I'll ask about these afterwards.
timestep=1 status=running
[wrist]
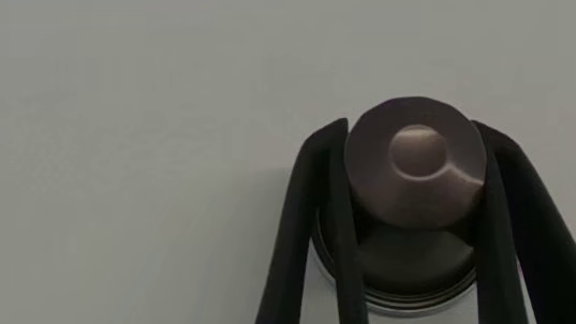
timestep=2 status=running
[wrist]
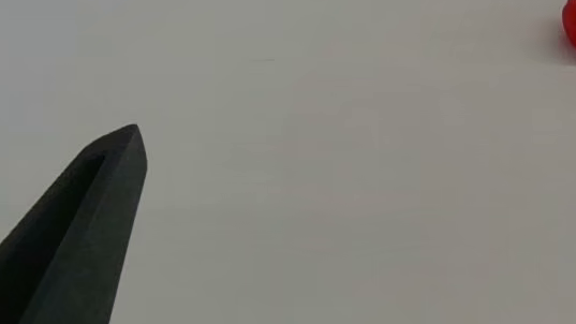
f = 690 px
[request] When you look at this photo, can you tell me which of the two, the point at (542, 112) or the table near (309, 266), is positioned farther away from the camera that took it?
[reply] the point at (542, 112)
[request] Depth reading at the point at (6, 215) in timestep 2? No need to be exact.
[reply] 258 millimetres
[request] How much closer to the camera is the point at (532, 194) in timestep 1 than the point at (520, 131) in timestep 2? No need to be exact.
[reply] 182 millimetres
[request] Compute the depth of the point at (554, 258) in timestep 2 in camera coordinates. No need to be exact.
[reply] 227 millimetres
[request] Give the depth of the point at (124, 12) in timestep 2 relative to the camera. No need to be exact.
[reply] 369 millimetres
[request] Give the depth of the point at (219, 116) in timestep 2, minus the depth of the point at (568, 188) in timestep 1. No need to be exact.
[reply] 158 millimetres
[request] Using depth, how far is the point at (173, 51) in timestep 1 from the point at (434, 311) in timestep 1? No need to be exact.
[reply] 79 millimetres
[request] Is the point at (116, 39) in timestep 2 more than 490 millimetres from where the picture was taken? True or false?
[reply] false
